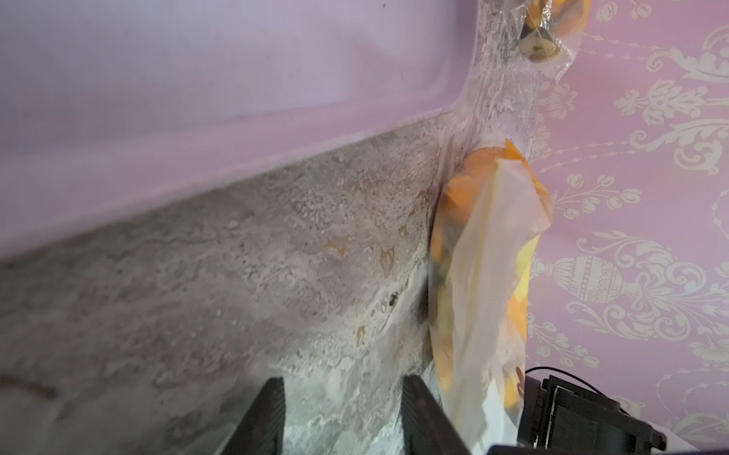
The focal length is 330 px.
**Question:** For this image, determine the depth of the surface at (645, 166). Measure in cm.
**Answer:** 51

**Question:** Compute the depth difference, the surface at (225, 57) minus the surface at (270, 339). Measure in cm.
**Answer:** -3

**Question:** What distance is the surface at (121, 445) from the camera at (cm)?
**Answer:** 7

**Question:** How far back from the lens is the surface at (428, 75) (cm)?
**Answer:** 15

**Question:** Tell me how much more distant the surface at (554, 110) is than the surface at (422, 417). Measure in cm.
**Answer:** 47

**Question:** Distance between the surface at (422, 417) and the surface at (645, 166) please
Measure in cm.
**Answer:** 61

